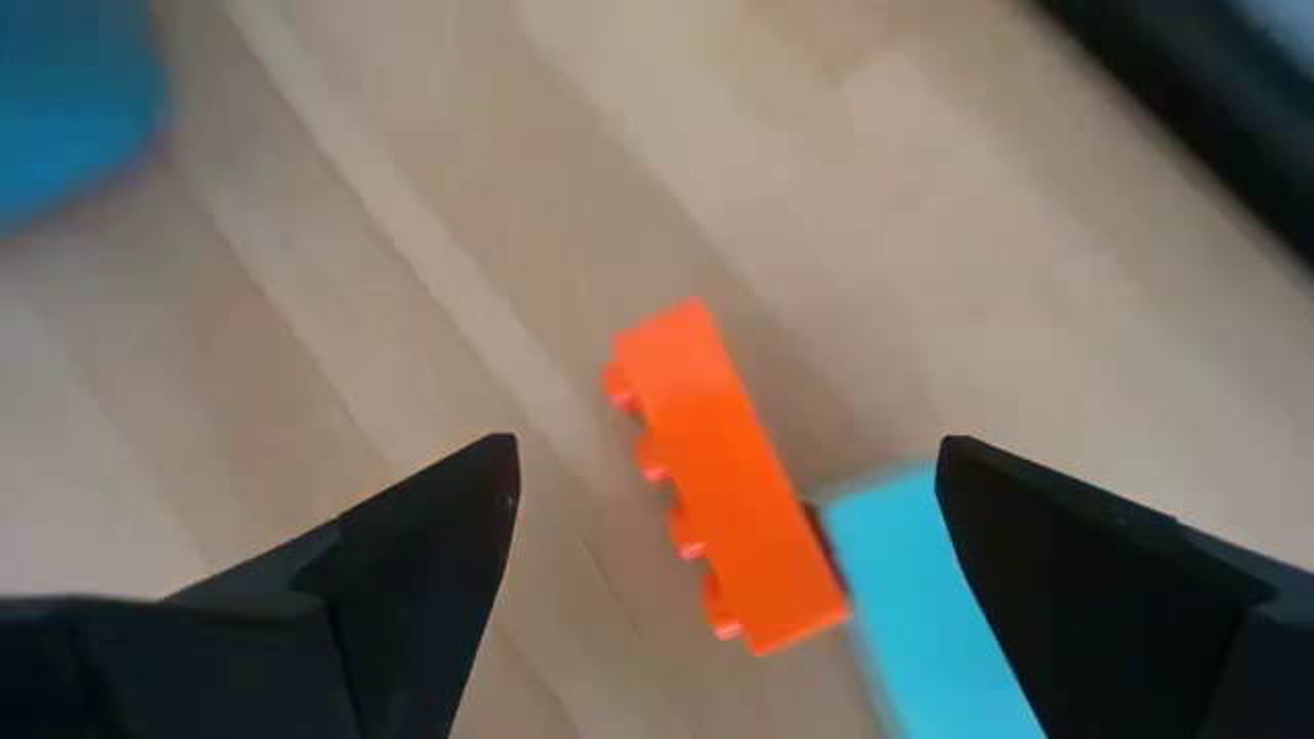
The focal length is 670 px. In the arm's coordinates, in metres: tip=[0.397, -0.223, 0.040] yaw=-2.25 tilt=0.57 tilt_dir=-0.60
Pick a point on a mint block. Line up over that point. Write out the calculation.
Mint block: pixel (916, 596)
Where the gripper would land: (716, 480)
Offset right in the image ≈ 0.035 m
Offset up in the image ≈ -0.021 m
Image right, in the arm's axes = (cos(yaw), sin(yaw)) = (cos(-2.25), sin(-2.25)) = (-0.628, -0.778)
Image up, in the arm's axes = (-sin(yaw), cos(yaw)) = (0.778, -0.628)
Move = offset right × image right + offset up × image up = 0.035 × (-0.628, -0.778) + (-0.021) × (0.778, -0.628) = (-0.038, -0.014) m
Target = tip + move = (0.397, -0.223) + (-0.038, -0.014) = (0.359, -0.237) m
Distance to move = √((-0.038)² + (-0.014)²) = 0.040 m
Lined up before the move (within 0.02 m)? 0.040 ≥ 0.02, so no
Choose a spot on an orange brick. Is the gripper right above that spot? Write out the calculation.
Orange brick: pixel (717, 503)
Where the gripper would land: (716, 480)
Offset right in the image ≈ 0.000 m
Offset up in the image ≈ -0.004 m
Image right, in the arm's axes = (cos(yaw), sin(yaw)) = (cos(-2.25), sin(-2.25)) = (-0.628, -0.778)
Image up, in the arm's axes = (-sin(yaw), cos(yaw)) = (0.778, -0.628)
Move = offset right × image right + offset up × image up = 0.000 × (-0.628, -0.778) + (-0.004) × (0.778, -0.628) = (-0.003, 0.003) m
Target = tip + move = (0.397, -0.223) + (-0.003, 0.003) = (0.394, -0.220) m
Distance to move = √((-0.003)² + 0.003²) = 0.004 m
Lined up (within 0.02 m)? 0.004 < 0.02, so yes
